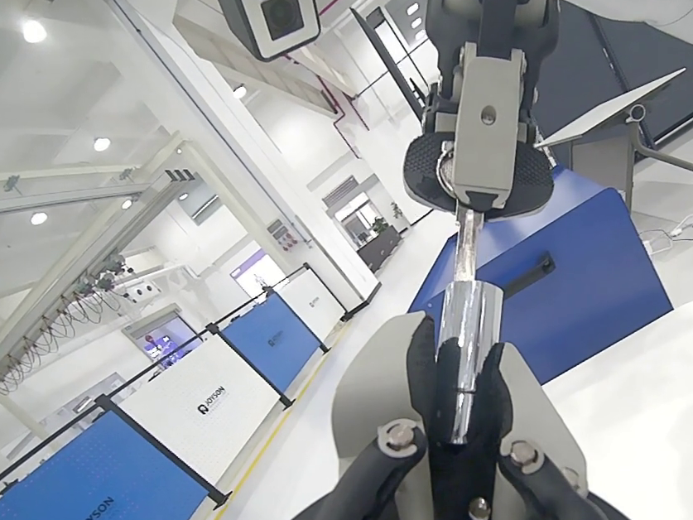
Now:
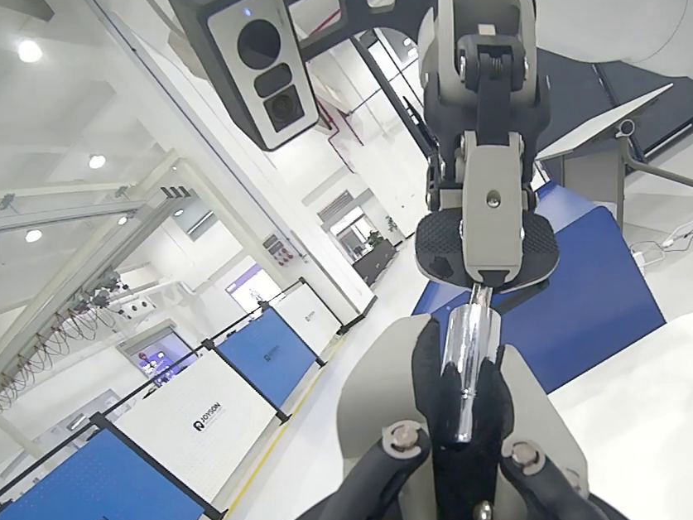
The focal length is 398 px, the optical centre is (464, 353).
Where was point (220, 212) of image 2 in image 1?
[225, 196]
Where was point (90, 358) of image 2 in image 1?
[96, 342]
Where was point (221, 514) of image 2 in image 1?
[225, 497]
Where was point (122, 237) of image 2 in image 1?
[126, 220]
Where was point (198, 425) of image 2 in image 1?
[202, 408]
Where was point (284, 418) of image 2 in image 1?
[287, 403]
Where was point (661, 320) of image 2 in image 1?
[669, 306]
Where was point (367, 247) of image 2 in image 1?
[371, 234]
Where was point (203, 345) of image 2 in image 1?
[207, 329]
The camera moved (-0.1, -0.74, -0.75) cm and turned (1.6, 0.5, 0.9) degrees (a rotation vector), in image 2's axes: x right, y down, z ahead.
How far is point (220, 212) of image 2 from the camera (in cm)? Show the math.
Same point in image 1: (225, 196)
Lens distortion: too large to triangulate
Depth ≈ 507.9 cm
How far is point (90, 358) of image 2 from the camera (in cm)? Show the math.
Same point in image 1: (96, 342)
Lens distortion: too large to triangulate
Depth ≈ 460.9 cm
